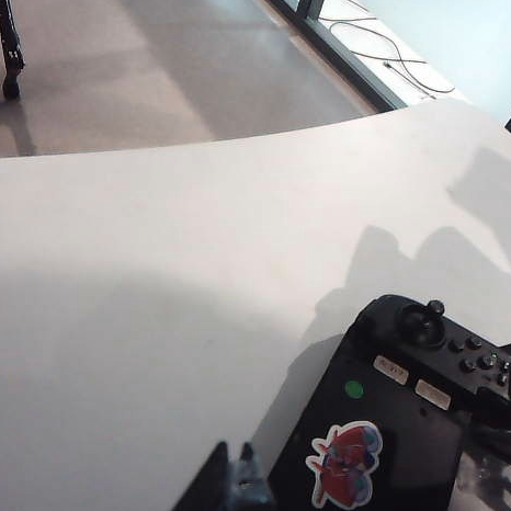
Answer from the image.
<question>My fingers vs the red-and-white cartoon sticker: how far apart, left to right?</question>
<answer>3.9cm to the right</answer>
<question>If we only count the gripper's forward direction, how far is the red-and-white cartoon sticker from the fingertips?</question>
<answer>9.8cm</answer>
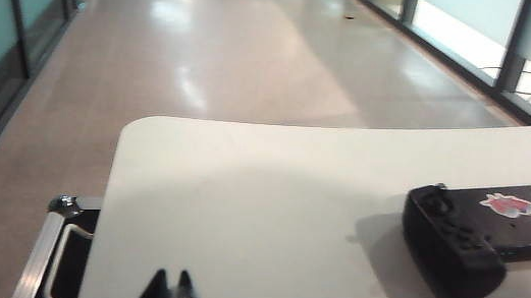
<question>My fingers vs the red-and-white cartoon sticker: how far apart, left to right?</question>
<answer>28.1cm to the right</answer>
<question>If we only count the gripper's forward direction, how far is the red-and-white cartoon sticker from the fingertips?</question>
<answer>27.4cm</answer>
